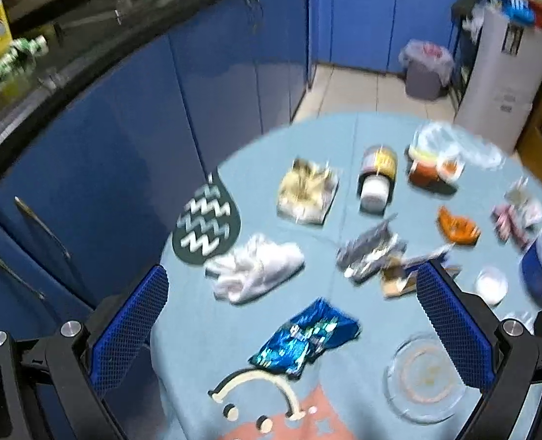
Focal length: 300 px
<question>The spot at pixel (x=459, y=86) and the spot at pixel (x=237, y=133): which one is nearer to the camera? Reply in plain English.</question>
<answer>The spot at pixel (x=237, y=133) is nearer the lens.</answer>
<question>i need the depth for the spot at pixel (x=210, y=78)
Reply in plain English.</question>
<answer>That's 22.4 inches.</answer>
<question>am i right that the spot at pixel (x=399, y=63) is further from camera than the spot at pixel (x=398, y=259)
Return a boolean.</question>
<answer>True</answer>
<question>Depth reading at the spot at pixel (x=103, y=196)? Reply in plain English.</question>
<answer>Around 14.4 inches.</answer>
